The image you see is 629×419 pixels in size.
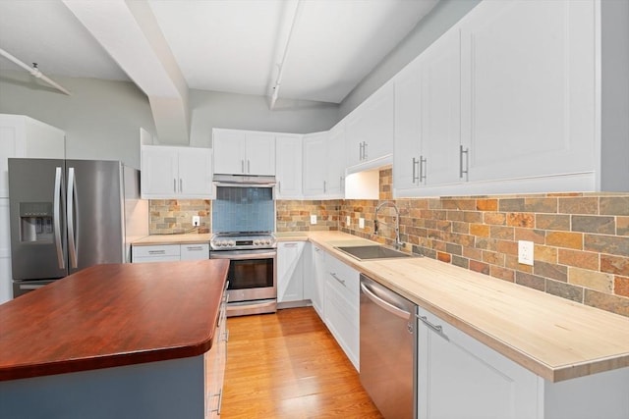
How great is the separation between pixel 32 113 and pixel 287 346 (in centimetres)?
392

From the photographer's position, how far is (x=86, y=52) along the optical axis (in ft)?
9.20

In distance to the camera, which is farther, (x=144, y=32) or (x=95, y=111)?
(x=95, y=111)

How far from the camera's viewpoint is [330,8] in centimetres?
207

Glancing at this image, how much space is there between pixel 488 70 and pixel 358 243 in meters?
1.99

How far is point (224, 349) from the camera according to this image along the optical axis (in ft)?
6.08

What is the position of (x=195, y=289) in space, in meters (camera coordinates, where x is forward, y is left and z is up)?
(1.36, 0.58, -0.39)

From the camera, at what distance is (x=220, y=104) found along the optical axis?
376 cm

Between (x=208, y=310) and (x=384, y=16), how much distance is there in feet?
7.83

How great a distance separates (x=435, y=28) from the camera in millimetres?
2115

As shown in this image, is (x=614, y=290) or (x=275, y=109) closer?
(x=614, y=290)

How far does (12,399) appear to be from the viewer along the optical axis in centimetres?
76

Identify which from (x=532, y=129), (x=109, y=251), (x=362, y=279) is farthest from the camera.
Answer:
(x=109, y=251)

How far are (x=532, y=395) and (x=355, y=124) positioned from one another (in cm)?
232

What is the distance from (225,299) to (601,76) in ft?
6.39

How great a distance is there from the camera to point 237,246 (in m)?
3.24

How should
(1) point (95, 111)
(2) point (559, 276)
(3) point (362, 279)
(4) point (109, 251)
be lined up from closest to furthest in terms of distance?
(2) point (559, 276) → (3) point (362, 279) → (4) point (109, 251) → (1) point (95, 111)

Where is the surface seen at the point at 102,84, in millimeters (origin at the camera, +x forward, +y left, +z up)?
(3428, 2589, 1526)

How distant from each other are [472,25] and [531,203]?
894mm

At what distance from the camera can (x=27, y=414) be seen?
2.56 feet

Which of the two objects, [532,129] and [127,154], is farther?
[127,154]

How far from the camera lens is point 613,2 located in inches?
32.5

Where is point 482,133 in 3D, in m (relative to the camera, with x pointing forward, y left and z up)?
(1.24, -0.74, 0.34)
